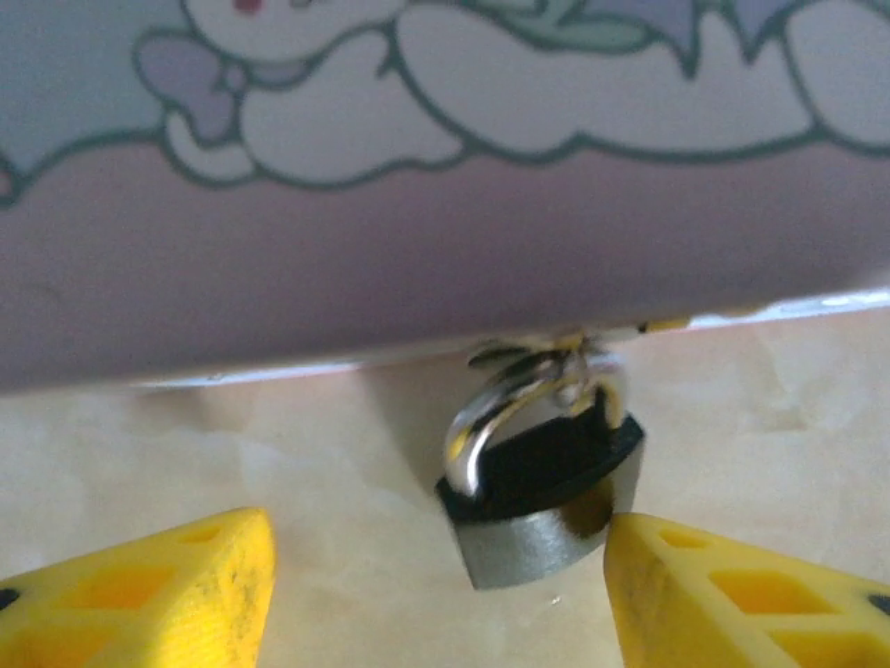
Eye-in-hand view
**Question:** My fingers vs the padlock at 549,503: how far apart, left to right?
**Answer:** right: 0.6 inches

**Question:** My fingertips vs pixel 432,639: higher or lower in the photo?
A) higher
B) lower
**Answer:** A

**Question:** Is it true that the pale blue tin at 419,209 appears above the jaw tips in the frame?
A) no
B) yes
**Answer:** B

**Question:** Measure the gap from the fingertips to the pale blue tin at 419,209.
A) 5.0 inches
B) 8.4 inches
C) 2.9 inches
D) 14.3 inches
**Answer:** C

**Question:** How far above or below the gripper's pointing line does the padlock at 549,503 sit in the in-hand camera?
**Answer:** up: 0.7 inches

